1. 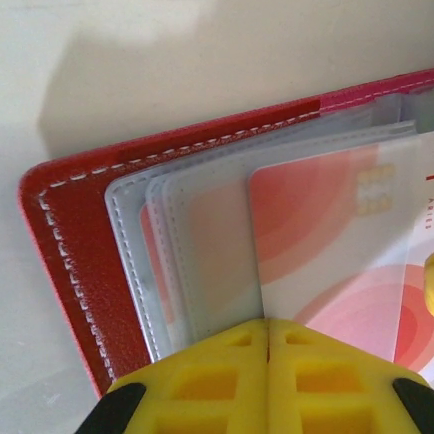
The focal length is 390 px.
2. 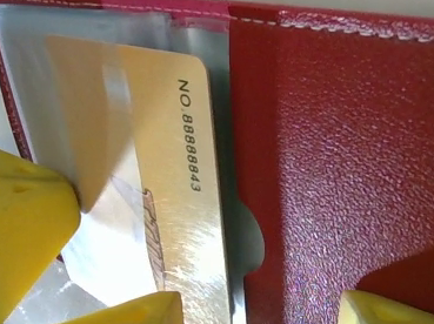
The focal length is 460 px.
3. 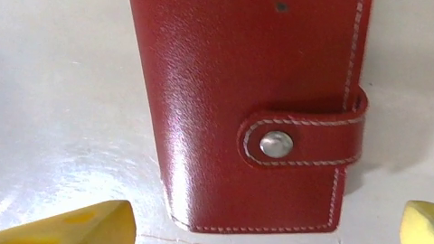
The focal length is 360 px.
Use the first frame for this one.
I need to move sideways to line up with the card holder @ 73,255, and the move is 3.4 cm left.
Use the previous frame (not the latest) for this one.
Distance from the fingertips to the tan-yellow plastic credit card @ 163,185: 3.6 cm.
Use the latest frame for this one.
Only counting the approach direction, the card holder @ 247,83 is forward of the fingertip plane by 2.6 cm.
